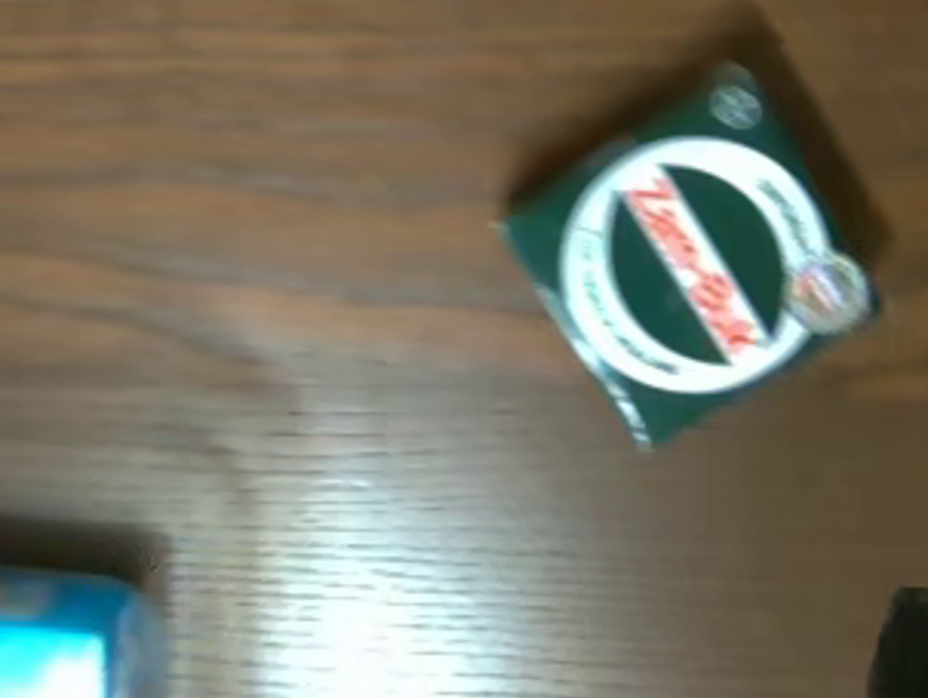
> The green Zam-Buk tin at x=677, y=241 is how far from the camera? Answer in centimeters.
21.7 cm
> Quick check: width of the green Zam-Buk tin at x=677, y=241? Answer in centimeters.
6.1 cm
